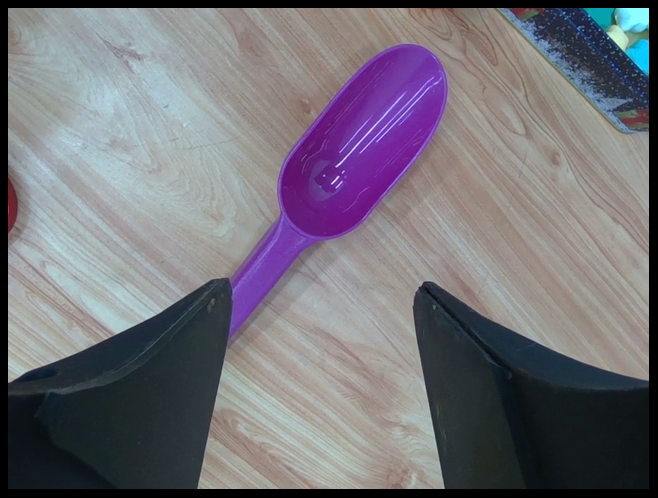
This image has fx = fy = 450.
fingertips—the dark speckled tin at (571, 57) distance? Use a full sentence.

The dark speckled tin at (571, 57) is located 250 mm from the end effector's fingertips.

